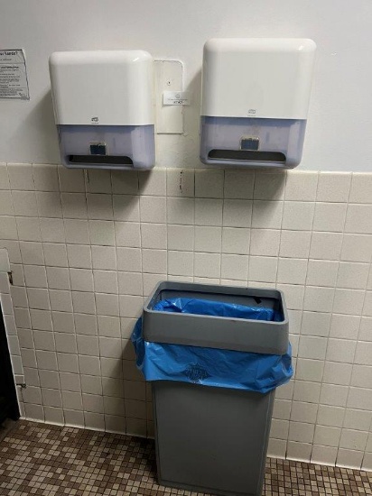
The overall length of the dispenser dispensing slot at (246,155) works out to 0.2 meters.
The square wall tile at (333,187) has a width of 0.1 meters.
The depth of the blue garbage bag is 1.6 meters.
